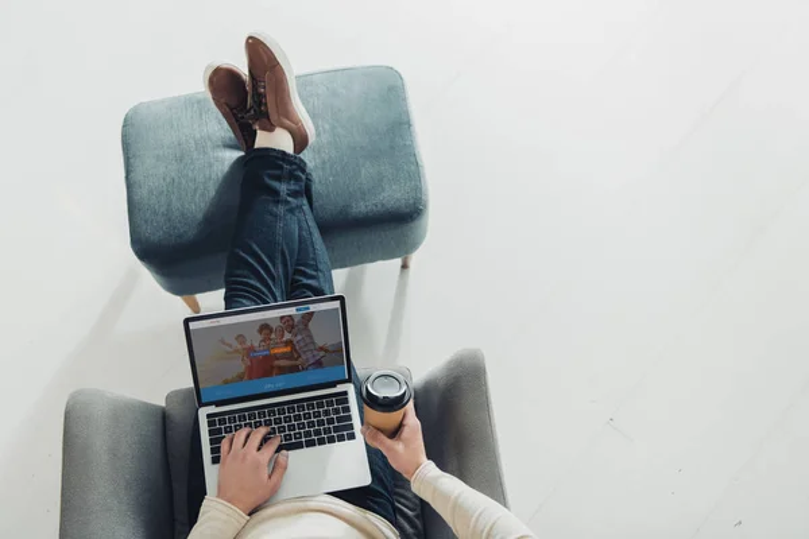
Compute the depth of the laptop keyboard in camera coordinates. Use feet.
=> 6.4 feet
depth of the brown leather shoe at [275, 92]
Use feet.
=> 7.3 feet
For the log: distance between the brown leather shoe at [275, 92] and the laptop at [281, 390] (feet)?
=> 2.2 feet
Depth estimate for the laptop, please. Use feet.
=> 6.4 feet
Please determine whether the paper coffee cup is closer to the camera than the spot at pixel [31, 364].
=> Yes
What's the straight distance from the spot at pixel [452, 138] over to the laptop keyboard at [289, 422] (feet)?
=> 3.5 feet
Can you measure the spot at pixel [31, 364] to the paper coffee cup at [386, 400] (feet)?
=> 3.9 feet
